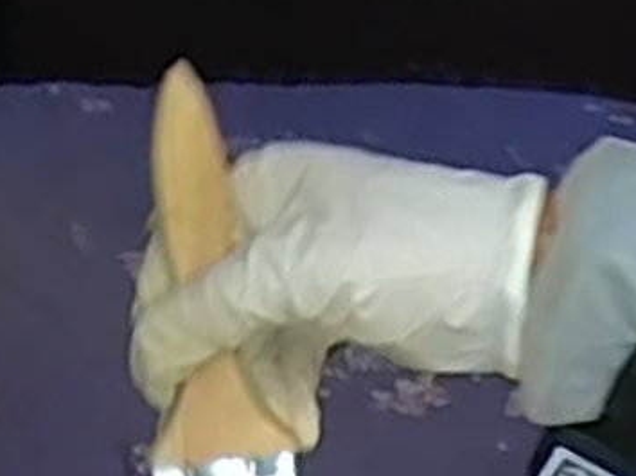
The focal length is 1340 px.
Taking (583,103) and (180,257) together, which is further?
(583,103)

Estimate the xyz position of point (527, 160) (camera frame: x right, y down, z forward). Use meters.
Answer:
(0.448, -0.165, 2.860)

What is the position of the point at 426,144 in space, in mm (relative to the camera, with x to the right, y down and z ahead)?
(235, -201, 2891)

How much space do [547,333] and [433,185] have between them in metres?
0.054

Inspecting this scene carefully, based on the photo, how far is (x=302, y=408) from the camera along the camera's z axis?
0.410 meters

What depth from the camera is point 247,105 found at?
106.34 inches

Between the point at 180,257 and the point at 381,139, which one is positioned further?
the point at 381,139

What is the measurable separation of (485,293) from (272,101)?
7.958 ft

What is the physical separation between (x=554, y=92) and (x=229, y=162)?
255.5 cm

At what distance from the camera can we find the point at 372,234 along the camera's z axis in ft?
1.208

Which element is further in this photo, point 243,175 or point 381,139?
point 381,139

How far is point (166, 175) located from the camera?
390 mm

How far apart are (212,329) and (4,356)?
1.420 metres

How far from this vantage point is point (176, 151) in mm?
390

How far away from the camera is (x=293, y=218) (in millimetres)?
379

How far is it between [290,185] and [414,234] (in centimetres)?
4.1

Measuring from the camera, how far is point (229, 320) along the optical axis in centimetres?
37.1

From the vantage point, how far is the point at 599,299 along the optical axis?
35.7 centimetres

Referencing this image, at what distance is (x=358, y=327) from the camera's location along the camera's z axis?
37.2 centimetres

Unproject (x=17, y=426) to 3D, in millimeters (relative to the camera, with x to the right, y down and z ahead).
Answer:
(-385, 241, 1702)

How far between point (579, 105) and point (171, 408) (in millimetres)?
2554
